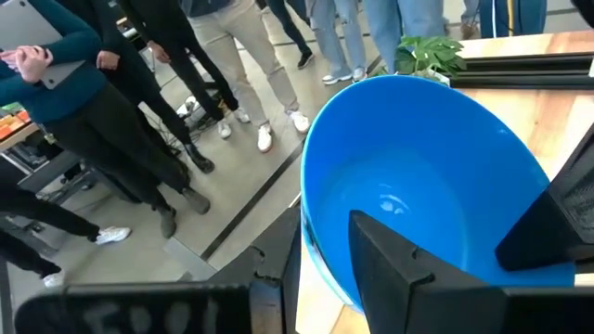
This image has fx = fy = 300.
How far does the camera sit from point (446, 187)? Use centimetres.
17.3 centimetres

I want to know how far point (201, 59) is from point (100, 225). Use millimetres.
1571 millimetres

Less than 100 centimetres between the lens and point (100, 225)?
No

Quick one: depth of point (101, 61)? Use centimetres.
164.3 centimetres

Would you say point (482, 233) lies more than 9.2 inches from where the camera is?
No

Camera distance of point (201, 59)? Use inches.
93.6 inches

